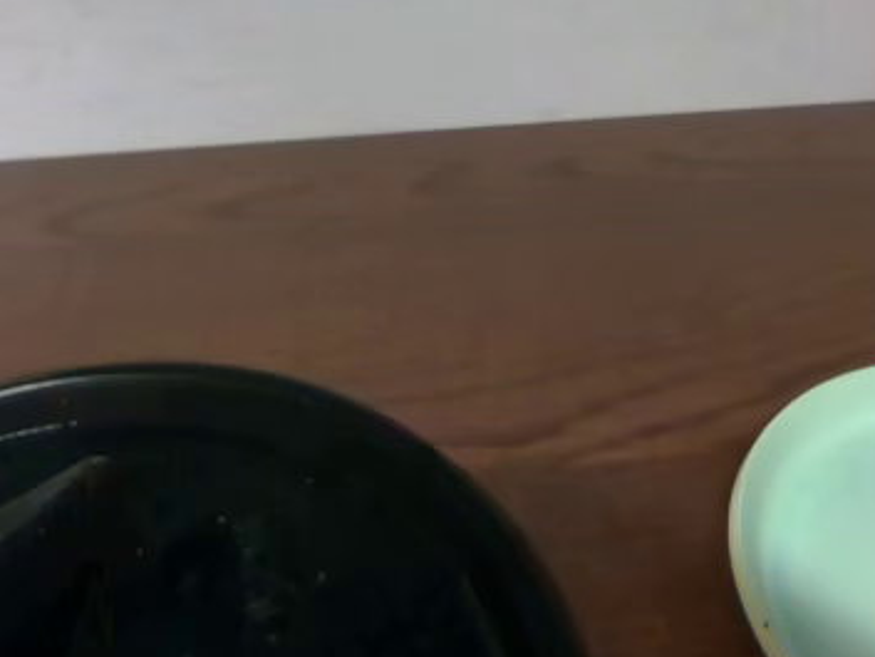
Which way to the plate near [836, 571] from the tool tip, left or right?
right

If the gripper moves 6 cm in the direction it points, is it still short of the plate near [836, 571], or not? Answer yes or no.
yes

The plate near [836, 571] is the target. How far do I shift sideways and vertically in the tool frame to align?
11.3 cm to the right, then 15.5 cm down

